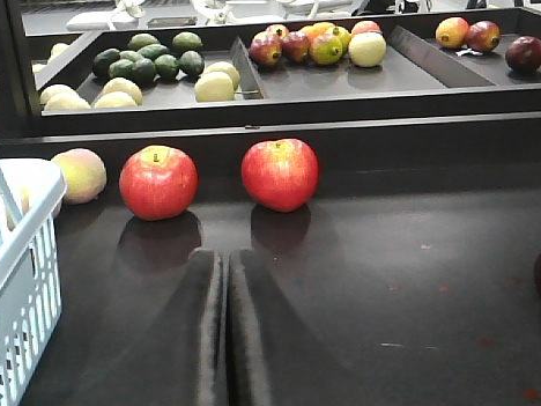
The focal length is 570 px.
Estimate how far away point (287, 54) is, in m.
1.38
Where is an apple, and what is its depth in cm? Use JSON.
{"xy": [158, 181], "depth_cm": 68.6}
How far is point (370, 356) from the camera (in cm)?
48.0
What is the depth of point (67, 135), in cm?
83.8
